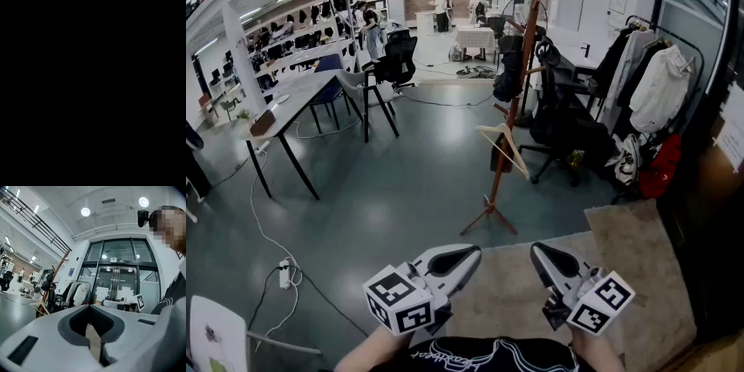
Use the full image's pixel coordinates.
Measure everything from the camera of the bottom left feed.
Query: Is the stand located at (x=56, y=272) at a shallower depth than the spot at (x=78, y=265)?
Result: Yes.
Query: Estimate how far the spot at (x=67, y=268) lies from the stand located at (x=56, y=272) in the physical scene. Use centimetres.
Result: Around 244.9 centimetres.
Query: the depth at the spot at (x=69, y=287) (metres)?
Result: 1.932 metres, roughly.
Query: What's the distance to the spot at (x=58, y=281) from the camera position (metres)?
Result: Estimated at 2.707 metres.
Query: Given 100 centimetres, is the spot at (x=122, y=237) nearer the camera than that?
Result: No.
